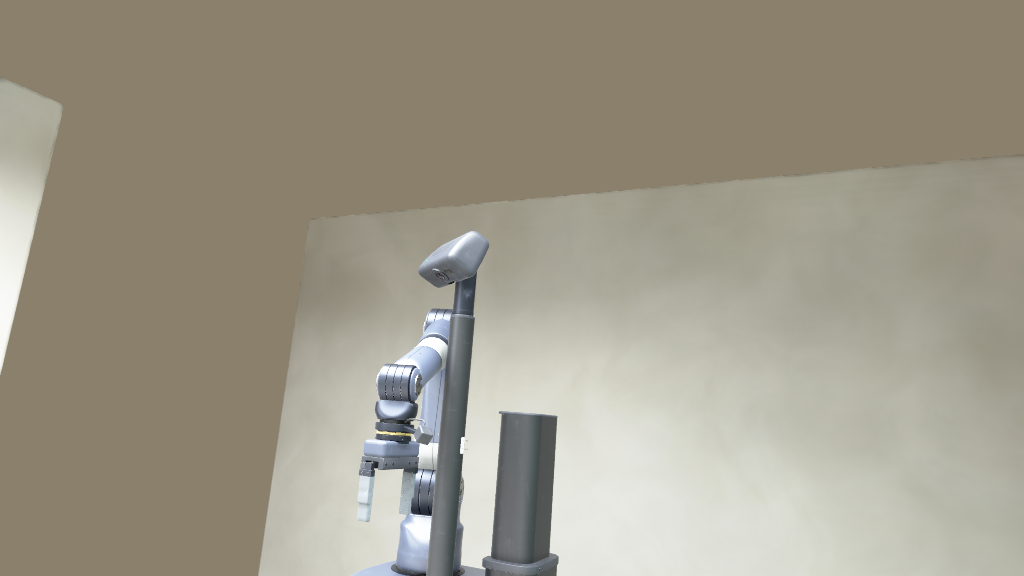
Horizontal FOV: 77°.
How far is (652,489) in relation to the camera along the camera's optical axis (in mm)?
2517

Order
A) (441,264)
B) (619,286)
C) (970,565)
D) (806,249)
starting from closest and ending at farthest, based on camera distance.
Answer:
(441,264), (970,565), (806,249), (619,286)

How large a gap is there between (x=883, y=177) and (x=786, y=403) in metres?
0.93

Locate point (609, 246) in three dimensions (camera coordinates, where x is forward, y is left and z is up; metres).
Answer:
(2.817, -0.430, 0.183)

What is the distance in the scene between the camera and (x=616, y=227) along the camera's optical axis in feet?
9.26

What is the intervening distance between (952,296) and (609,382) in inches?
50.01

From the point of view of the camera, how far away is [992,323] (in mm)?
2163

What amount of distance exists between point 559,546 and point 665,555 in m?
0.43

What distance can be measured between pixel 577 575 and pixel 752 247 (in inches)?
58.73

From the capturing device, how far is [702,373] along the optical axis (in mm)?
2532

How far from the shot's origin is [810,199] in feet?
8.20

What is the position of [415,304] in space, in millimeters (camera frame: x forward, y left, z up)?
(3193, 482, -82)

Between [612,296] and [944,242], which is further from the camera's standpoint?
[612,296]

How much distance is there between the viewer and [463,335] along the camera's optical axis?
1317 mm

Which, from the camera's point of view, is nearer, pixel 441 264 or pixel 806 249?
pixel 441 264

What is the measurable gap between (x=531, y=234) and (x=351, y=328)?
109.1 cm

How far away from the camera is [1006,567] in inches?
79.17

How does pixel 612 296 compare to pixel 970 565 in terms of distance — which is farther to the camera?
pixel 612 296

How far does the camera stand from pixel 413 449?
1170 mm

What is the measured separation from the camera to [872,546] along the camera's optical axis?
217.1cm

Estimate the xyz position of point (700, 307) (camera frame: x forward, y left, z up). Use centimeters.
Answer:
(259.1, -76.5, -7.9)

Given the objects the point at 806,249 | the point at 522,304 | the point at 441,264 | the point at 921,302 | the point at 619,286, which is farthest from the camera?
the point at 522,304

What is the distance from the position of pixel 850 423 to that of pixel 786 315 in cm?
44.2
